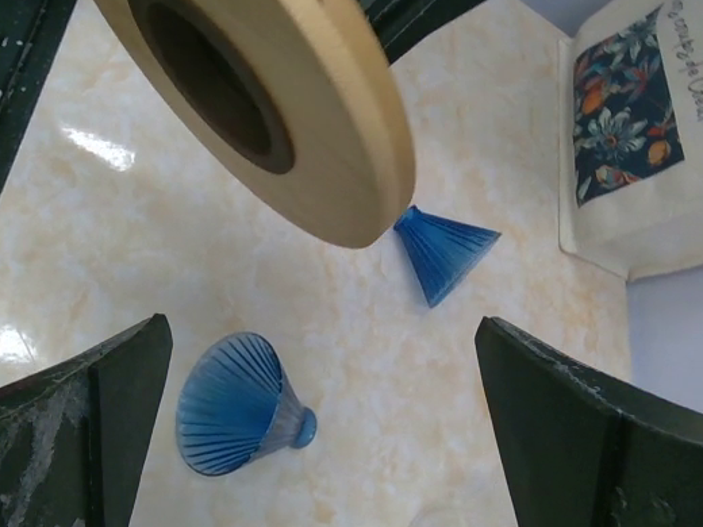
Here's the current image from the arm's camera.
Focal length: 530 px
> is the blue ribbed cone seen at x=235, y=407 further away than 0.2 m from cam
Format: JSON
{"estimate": true}
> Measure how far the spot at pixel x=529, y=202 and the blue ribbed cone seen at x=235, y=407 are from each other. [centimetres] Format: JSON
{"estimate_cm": 44.1}
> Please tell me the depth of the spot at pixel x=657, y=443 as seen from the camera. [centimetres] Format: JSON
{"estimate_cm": 7.3}
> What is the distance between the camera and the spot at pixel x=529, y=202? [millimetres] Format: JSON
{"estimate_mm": 646}
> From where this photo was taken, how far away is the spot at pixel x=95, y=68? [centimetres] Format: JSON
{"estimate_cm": 39.6}
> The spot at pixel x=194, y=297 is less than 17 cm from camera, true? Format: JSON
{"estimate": false}
